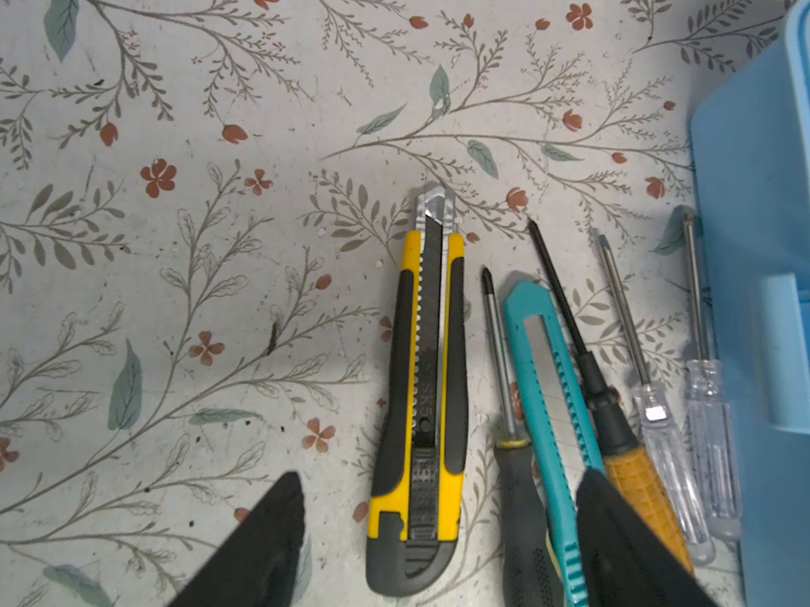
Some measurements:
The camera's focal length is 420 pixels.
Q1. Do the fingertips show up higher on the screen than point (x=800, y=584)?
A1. Yes.

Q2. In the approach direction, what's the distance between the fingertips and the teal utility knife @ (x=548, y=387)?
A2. About 3.6 in.

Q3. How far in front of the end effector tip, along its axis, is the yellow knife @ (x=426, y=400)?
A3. About 2.9 in.

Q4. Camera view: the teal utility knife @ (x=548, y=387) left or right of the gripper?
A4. Right.

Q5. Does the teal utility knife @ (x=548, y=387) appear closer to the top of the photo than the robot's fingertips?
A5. Yes.

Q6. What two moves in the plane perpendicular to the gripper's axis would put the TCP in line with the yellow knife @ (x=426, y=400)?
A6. 0.1 in left and 1.7 in down.

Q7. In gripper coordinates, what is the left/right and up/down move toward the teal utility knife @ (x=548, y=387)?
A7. 2.2 in right and 2.2 in down.

